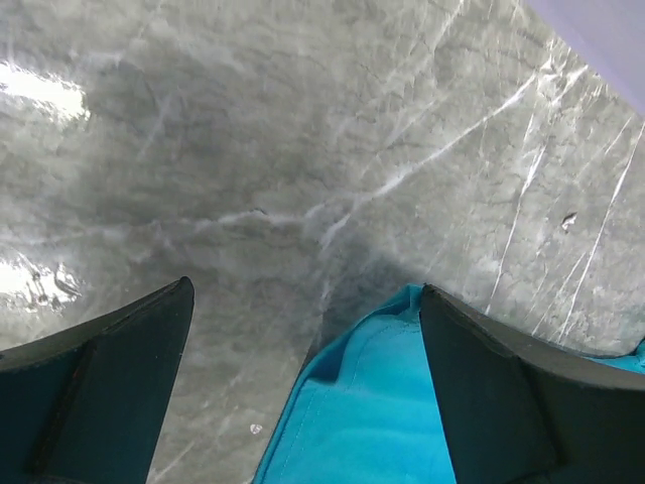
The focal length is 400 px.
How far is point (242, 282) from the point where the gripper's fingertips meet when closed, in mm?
53

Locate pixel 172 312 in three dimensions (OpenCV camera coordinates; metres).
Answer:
(-0.049, 0.022, 0.129)

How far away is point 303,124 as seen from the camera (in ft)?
0.596

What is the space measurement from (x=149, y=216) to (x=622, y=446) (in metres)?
0.164

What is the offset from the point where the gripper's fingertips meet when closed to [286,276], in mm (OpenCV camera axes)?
(-12, -1, 51)

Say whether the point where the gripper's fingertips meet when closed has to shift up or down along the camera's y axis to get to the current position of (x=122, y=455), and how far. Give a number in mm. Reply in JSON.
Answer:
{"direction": "down", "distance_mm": 36}

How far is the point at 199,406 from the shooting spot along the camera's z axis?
202 mm

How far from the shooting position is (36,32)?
0.438 ft

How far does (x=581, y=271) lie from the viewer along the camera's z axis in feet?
1.011

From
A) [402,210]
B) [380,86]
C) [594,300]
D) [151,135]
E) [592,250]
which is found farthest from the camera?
[594,300]

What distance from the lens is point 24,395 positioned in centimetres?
6.6

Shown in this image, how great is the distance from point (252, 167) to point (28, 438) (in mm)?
131

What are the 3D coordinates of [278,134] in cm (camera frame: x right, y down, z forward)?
(-1.9, -5.0, 17.8)

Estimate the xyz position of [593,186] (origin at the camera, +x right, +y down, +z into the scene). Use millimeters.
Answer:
(198, -43, 284)

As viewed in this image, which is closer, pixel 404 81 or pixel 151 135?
pixel 151 135

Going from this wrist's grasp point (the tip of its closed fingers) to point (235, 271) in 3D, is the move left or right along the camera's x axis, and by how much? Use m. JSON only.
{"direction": "left", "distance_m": 0.035}

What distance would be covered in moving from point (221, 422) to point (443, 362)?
0.140 m

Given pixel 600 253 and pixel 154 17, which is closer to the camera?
pixel 154 17

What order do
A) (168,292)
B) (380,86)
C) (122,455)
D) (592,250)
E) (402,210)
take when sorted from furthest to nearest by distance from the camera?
(592,250), (402,210), (380,86), (168,292), (122,455)

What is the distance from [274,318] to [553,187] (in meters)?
0.207

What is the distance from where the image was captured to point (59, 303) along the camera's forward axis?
161 mm

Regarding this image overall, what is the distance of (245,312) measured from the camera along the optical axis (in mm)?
197

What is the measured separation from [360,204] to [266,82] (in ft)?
0.248

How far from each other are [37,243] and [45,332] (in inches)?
1.51

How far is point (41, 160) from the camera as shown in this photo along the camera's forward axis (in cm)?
14.4

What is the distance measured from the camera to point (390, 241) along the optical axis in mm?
222
